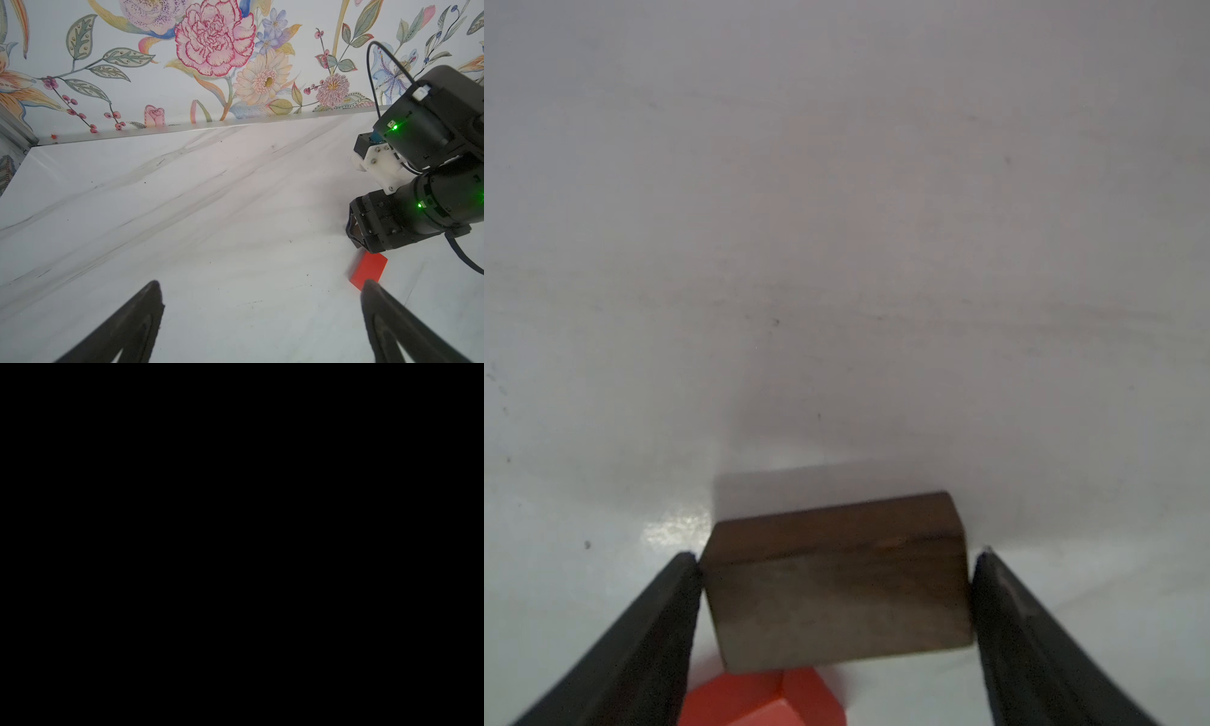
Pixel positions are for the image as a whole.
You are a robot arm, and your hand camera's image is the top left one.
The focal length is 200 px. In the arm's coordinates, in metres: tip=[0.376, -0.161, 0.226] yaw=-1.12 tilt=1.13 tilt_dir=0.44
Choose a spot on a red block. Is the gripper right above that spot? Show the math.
Red block: at (368, 267)
Where the gripper would land: (254, 328)
Error right in the image: about 0.168 m
Error up in the image: about 0.067 m
Image right, in the arm's axes = (cos(yaw), sin(yaw)) = (cos(-1.12), sin(-1.12)) = (0.436, -0.900)
Image up, in the arm's axes = (-sin(yaw), cos(yaw)) = (0.900, 0.436)
Move = error right * image right + error up * image up = 0.168 * (0.436, -0.900) + 0.067 * (0.900, 0.436) = (0.134, -0.122) m
New position = tip + move = (0.376, -0.161) + (0.134, -0.122) = (0.510, -0.283) m
Distance to move = sqrt(0.134^2 + (-0.122)^2) = 0.181 m
Lined up (within 0.02 m)? 0.181 >= 0.02, so no
